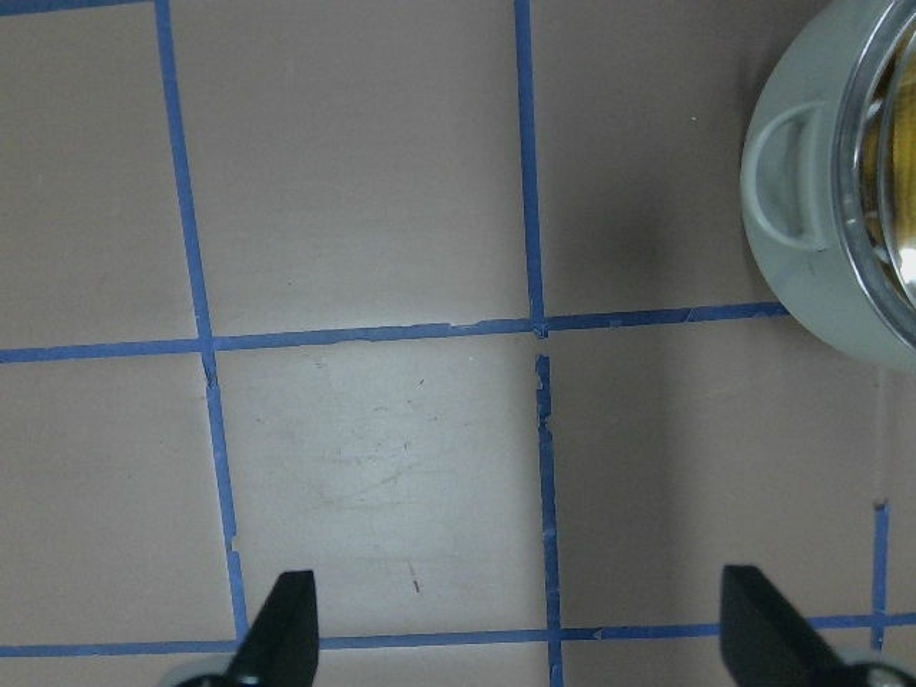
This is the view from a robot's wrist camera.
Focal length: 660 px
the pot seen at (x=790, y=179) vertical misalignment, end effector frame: 12.6 cm up
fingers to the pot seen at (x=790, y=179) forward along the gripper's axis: 20.9 cm
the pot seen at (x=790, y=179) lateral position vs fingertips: 16.4 cm to the right
